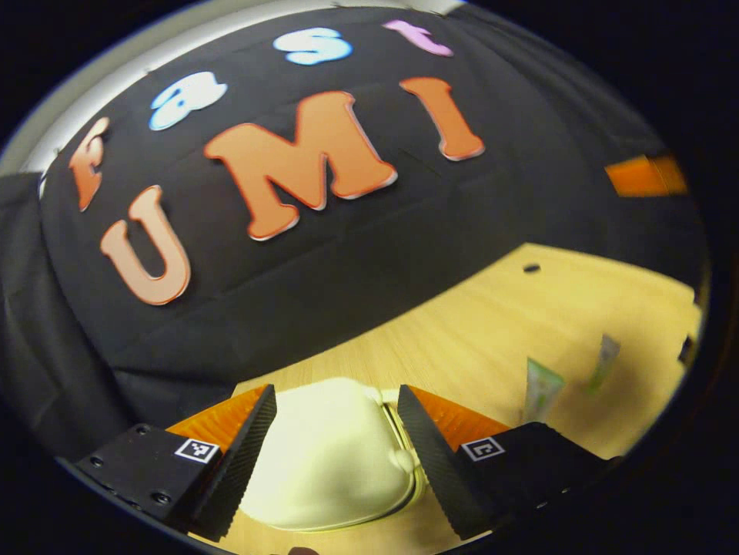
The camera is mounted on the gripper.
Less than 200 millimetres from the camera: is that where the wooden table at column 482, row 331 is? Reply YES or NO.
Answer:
NO.
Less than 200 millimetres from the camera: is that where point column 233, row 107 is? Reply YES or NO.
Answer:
NO.
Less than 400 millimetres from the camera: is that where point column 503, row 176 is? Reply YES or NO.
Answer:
NO.
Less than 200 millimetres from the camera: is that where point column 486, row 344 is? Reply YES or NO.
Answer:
NO.
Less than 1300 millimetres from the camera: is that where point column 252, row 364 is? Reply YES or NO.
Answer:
YES.
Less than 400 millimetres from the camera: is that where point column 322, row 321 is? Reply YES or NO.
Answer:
NO.
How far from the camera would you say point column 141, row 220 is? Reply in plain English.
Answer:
Somewhere near 418 millimetres.
